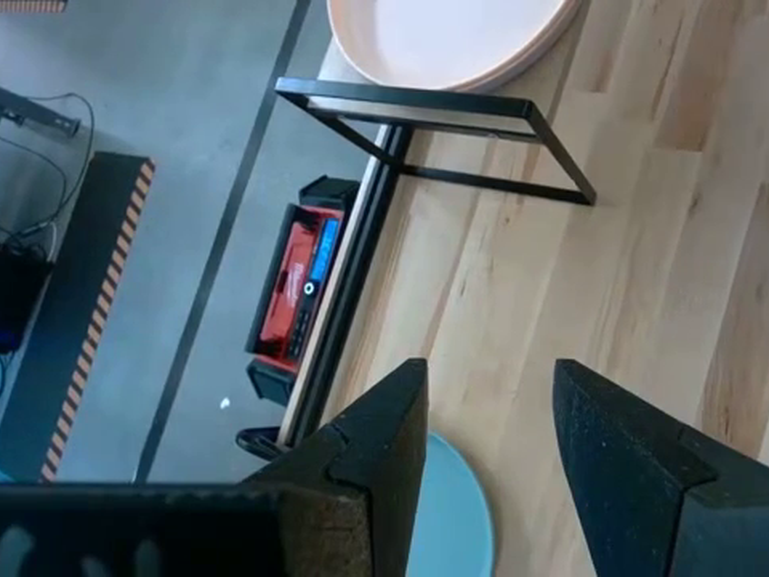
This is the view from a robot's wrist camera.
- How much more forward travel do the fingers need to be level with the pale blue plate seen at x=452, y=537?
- Moving straight along its axis, the tool tip reaches the level of the pale blue plate after 0.241 m.
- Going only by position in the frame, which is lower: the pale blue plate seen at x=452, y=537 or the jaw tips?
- In the frame, the pale blue plate seen at x=452, y=537 appears lower than the jaw tips.
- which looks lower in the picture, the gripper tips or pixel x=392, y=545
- Pixel x=392, y=545 is lower in the picture.
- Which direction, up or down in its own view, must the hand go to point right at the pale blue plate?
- In the wrist camera image, pointing straight at the pale blue plate requires the gripper to move down.
